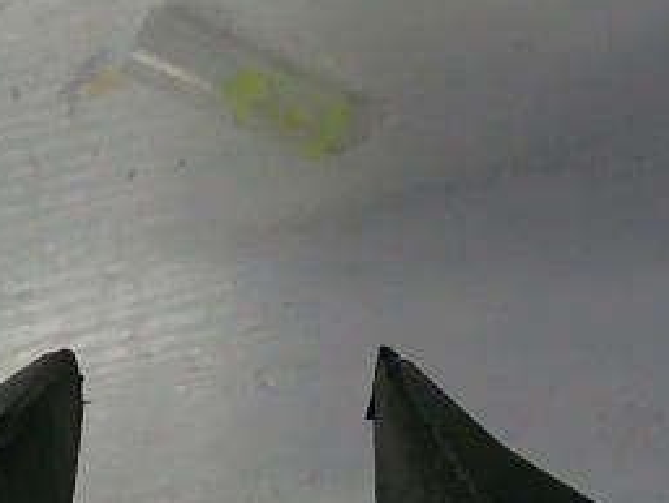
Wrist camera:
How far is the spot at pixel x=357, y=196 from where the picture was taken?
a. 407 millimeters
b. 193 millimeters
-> b.
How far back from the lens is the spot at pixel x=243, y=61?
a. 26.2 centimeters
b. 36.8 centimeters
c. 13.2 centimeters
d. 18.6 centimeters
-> d.
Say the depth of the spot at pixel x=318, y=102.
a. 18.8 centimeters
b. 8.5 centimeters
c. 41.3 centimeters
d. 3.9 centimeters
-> a.
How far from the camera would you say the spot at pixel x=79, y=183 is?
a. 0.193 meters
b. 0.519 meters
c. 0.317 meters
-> a.
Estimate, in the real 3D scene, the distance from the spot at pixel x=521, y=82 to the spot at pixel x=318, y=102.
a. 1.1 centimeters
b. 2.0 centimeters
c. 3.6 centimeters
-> c.
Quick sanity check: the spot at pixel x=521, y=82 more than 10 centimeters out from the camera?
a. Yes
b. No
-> a.
